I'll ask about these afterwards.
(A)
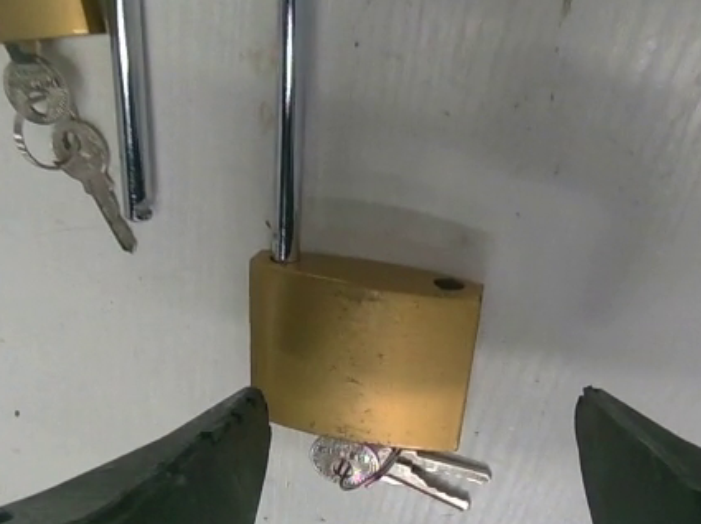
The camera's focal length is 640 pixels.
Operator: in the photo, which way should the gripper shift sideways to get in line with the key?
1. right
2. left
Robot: 2. left
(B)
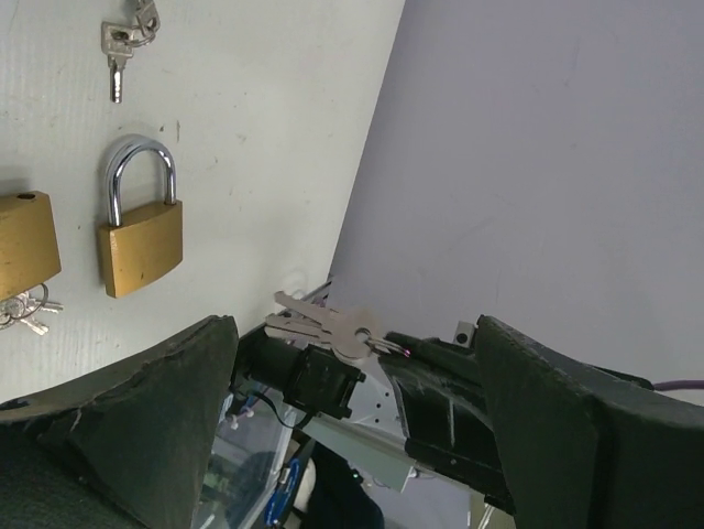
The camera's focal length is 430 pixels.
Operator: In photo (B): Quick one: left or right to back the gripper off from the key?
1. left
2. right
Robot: 2. right
